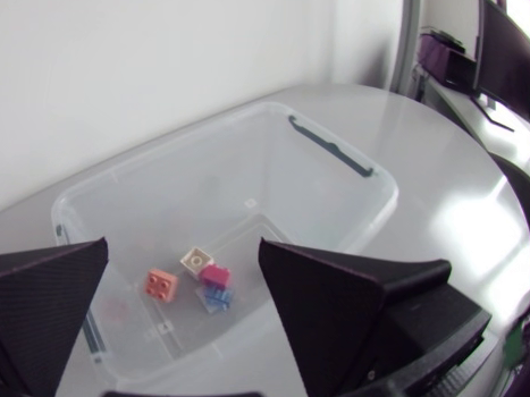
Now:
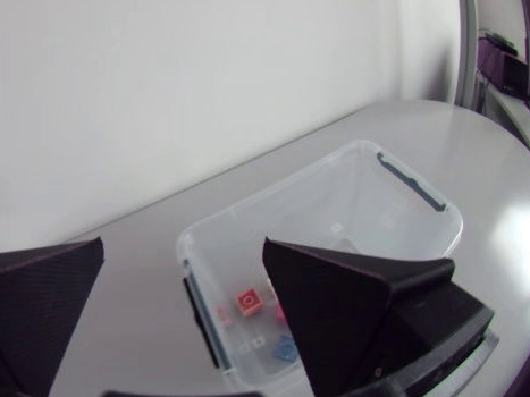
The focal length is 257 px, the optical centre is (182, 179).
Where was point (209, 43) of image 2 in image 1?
[121, 13]
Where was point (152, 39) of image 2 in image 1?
[62, 7]
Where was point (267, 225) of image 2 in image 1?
[158, 192]
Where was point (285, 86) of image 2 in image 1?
[201, 61]
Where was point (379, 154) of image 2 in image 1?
[291, 117]
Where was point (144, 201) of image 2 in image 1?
[51, 179]
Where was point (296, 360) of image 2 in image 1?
[210, 347]
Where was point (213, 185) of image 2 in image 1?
[121, 161]
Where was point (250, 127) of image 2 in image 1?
[161, 101]
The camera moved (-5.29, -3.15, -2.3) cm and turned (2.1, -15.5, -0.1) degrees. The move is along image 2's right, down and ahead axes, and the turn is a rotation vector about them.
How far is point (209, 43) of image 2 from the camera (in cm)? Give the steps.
Same point in image 1: (121, 13)
Lens distortion: too large to triangulate
Estimated depth ≈ 43.8 cm
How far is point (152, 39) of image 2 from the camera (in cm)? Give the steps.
Same point in image 1: (62, 7)
Lens distortion: too large to triangulate
Estimated depth ≈ 40.9 cm
